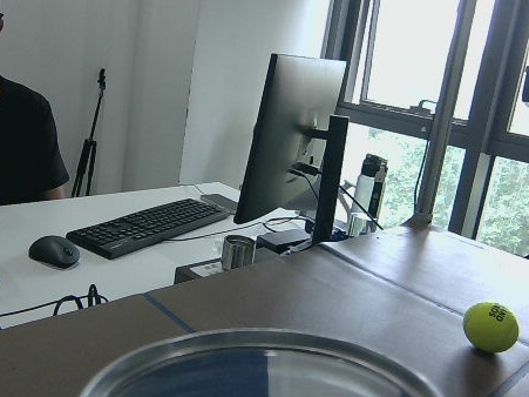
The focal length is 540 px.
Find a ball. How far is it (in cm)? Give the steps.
Location: (489, 323)
Opposite edges: (490, 302), (490, 351)
Span in pixels = 351 - 302 = 49 px
Actual span ≈ 6.3 cm
Depth = focal length × actual span / span in pixels = 540 × 6.3 / 49 = 69.4 cm
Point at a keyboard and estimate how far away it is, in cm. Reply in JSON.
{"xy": [112, 239], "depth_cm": 117.0}
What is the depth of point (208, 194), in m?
1.625
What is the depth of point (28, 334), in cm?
63.2
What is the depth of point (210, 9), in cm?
234.3
